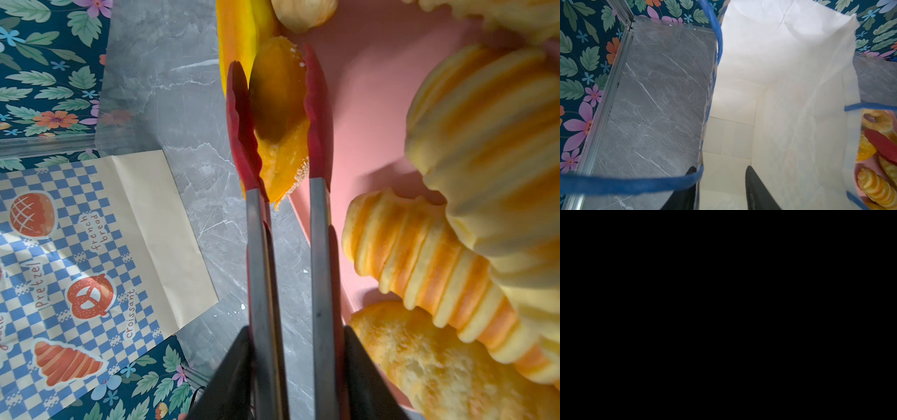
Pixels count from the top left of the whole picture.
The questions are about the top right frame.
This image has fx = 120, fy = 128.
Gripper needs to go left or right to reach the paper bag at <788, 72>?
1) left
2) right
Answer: 2)
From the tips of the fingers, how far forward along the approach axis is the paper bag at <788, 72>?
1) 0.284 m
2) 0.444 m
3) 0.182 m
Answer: 3)
